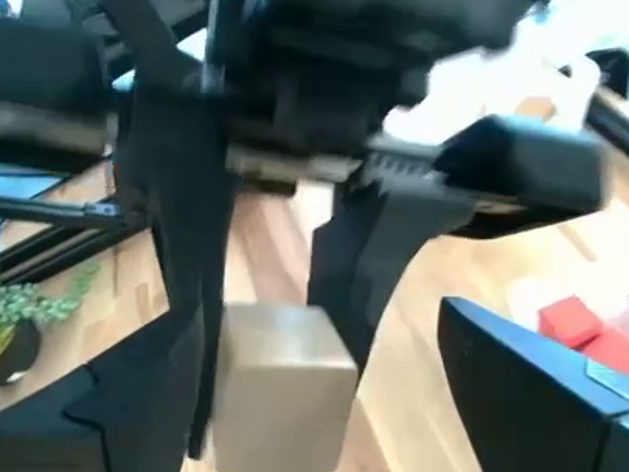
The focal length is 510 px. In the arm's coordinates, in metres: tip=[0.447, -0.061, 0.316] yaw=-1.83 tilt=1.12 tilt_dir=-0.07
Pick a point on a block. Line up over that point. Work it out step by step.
Block: at (277, 387)
Where the gripper would land: (351, 362)
Error right in the picture ~ -0.018 m
Error up in the picture ~ -0.005 m
Picture right, in the arm's axes = (cos(yaw), sin(yaw)) = (cos(-1.83), sin(-1.83)) = (-0.256, -0.967)
Picture up, in the arm's axes = (-sin(yaw), cos(yaw)) = (0.967, -0.256)
Move = error right * picture right + error up * picture up = -0.018 * (-0.256, -0.967) + (-0.005) * (0.967, -0.256) = (0.000, 0.019) m
Goal = tip + move = (0.447, -0.061) + (0.000, 0.019) = (0.447, -0.042) m
Length of the move = sqrt(0.000**2 + 0.019**2) = 0.019 m
Already lined up (within 0.02 m)? 0.019 < 0.02, so yes
